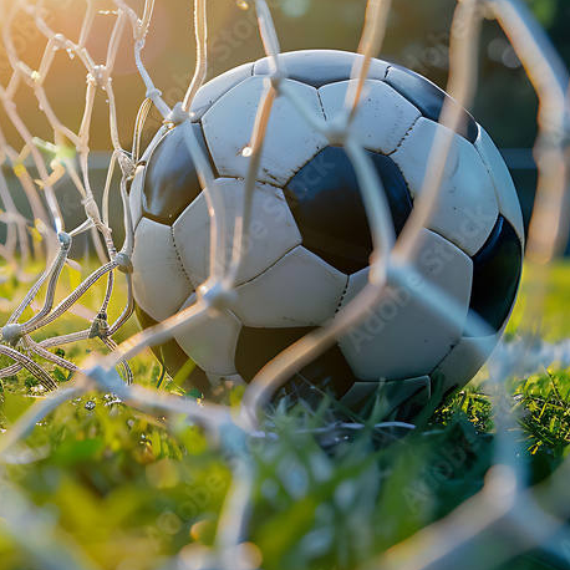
**Question:** need width of the ball hexagon panel at (410, 316)
(Unit: centimeters) A rough figure will do.
**Answer:** 9 centimeters

**Question:** Ignore everything else; how wide is the soccer ball at (326, 233) in centimeters? A rough figure will do.
**Answer:** 22 centimeters

**Question:** What's the distance from my viewpoint to the ball hexagon panel at (410, 316) in centimeters? A rough figure will do.
**Answer:** 60 centimeters

